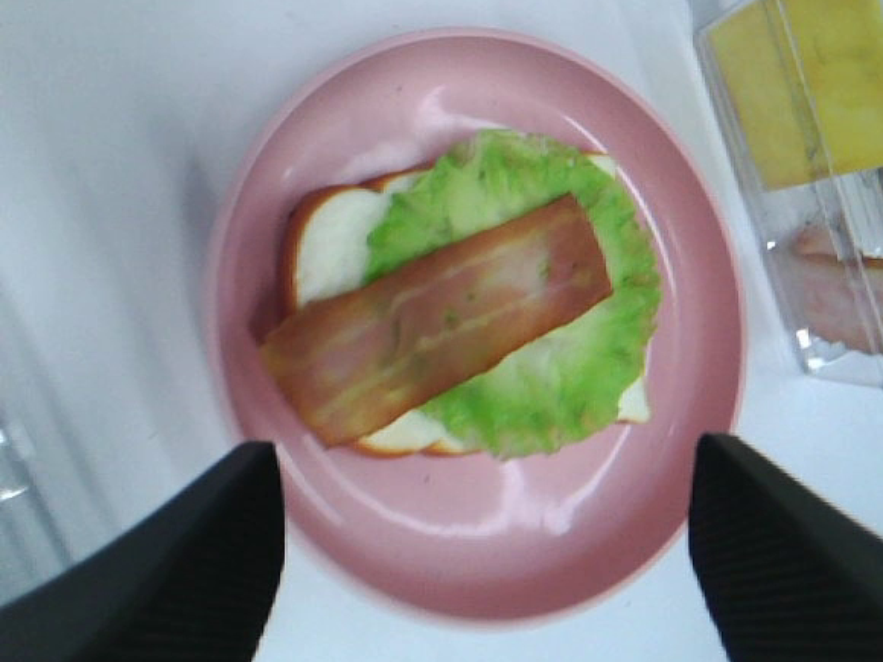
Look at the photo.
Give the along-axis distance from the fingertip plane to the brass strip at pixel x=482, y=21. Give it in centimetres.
no brass strip in this image
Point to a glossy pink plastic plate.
x=503, y=547
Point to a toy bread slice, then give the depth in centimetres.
x=328, y=242, 24.1 cm
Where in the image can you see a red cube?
no red cube in view
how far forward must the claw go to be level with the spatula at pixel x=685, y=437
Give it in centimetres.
no spatula in view
